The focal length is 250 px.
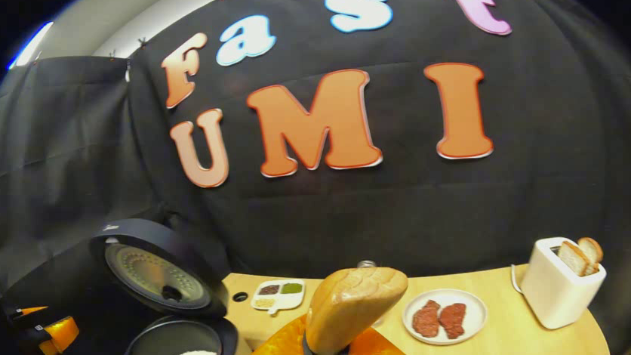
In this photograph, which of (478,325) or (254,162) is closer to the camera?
(478,325)

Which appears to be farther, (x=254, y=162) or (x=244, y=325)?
(x=254, y=162)

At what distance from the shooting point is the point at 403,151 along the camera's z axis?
601mm

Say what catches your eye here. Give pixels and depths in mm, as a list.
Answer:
- cooker (169, 322): 316 mm
- plate (444, 317): 392 mm
- wooden spoon (353, 304): 76 mm

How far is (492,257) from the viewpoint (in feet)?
1.816

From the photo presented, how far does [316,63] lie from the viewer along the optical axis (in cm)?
61.0

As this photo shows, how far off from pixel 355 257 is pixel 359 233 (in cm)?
9.9

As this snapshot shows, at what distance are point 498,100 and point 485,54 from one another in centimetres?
15.6

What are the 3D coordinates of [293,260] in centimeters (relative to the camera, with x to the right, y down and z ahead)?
(-7.6, 32.5, 78.9)

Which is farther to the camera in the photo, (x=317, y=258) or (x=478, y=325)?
(x=317, y=258)

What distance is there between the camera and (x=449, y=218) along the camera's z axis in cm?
59.1

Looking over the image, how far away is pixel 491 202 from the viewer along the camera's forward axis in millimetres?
540

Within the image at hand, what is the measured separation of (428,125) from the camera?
1.858ft

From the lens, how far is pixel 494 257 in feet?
1.811

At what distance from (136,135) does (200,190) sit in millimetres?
365

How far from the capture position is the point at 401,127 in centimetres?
59.0

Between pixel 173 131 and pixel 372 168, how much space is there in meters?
0.735

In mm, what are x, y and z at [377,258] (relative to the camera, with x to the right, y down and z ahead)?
(189, 279, 686)
